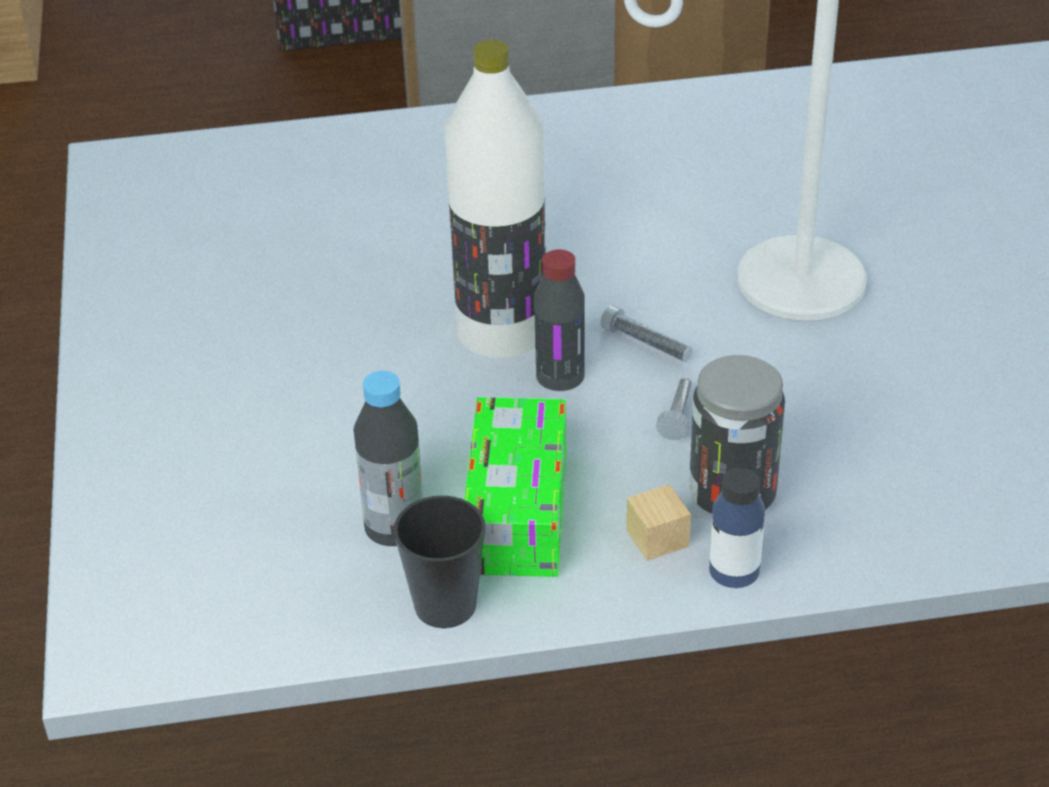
**Question:** is the block located at (658, 522) over 0.08 metres wide
**Answer:** no

**Question:** How far is the block located at (658, 522) from me, looking through this camera? A rough figure will do.
**Answer:** ~1.5 metres

